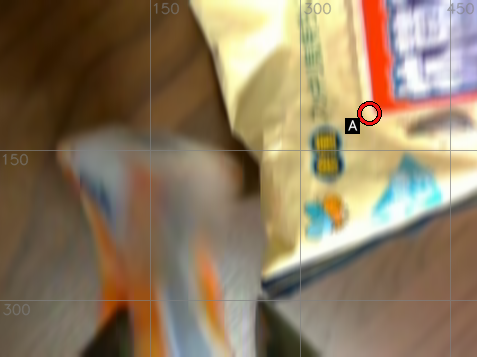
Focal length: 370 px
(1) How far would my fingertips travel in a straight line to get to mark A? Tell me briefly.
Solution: Roughly 10.4 cm.
